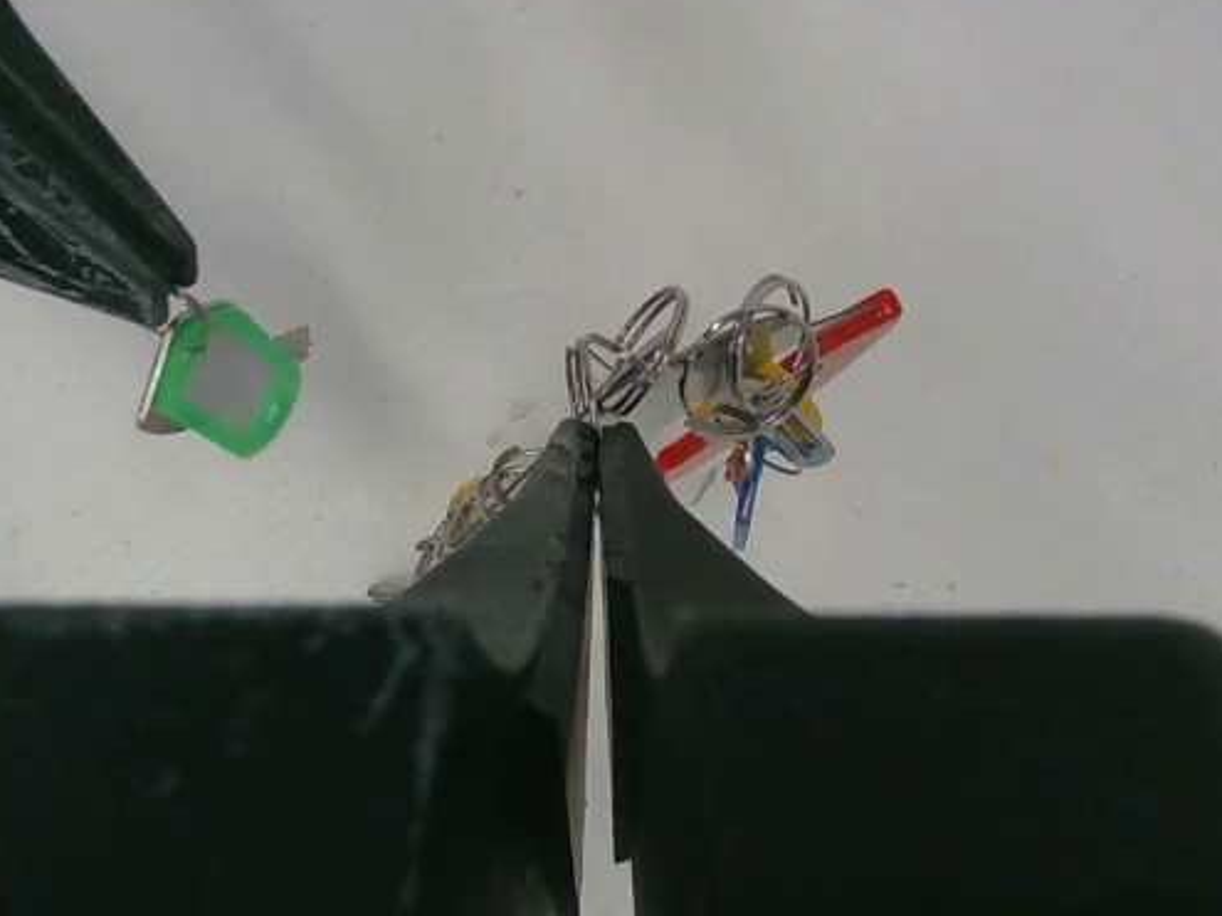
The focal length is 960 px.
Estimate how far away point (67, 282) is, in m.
0.140
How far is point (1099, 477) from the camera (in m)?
0.321
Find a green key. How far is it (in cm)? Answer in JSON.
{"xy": [223, 378], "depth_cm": 16.1}
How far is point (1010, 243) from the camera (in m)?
0.347
